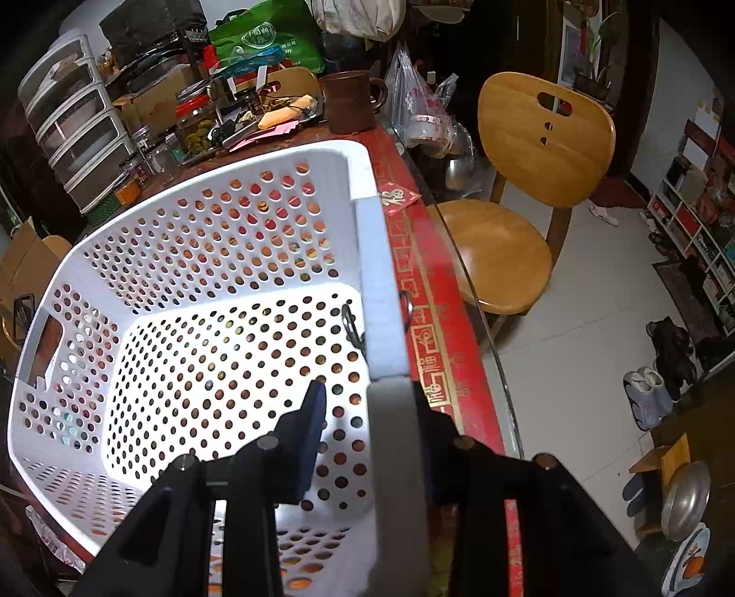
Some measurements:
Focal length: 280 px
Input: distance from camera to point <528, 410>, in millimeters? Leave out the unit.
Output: 837
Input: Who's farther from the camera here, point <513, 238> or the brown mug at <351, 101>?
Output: point <513, 238>
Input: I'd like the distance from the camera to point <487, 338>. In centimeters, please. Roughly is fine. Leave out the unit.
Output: 21
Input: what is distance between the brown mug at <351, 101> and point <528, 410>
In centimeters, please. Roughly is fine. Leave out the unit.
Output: 105
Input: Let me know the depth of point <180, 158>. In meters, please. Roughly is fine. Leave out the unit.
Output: 0.51
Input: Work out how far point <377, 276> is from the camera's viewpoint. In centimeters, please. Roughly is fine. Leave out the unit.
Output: 8
